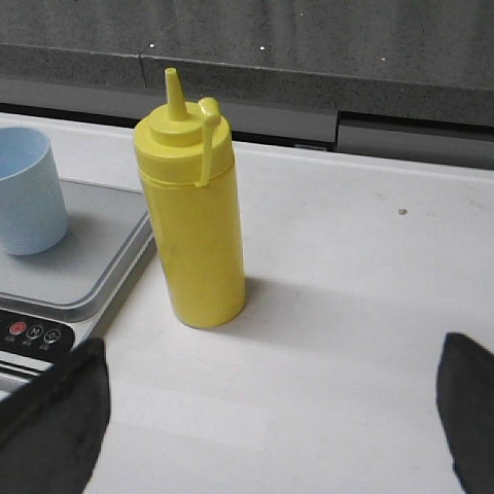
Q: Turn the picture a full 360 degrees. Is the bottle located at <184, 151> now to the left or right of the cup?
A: right
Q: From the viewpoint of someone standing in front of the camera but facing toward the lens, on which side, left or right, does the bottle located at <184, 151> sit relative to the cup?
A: left
